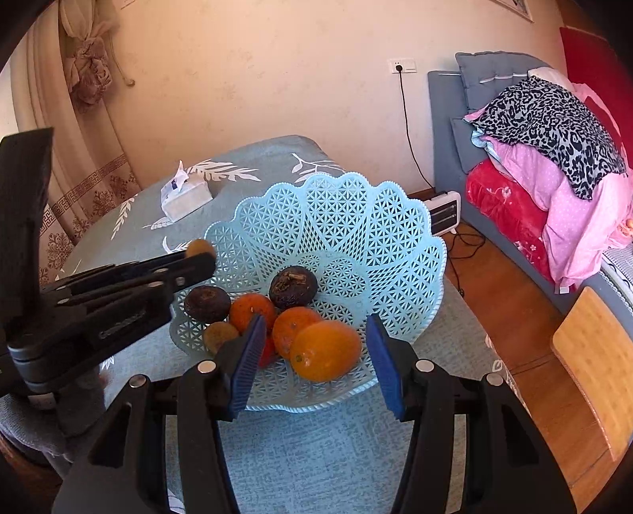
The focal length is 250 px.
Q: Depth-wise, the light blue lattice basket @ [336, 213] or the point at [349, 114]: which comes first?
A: The light blue lattice basket @ [336, 213] is closest.
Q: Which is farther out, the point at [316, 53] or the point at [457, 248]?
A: The point at [457, 248] is more distant.
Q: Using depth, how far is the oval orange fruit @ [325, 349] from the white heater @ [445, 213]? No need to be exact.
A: That's roughly 1326 millimeters.
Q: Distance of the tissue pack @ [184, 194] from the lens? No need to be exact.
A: The camera is 382 millimeters from the tissue pack @ [184, 194].
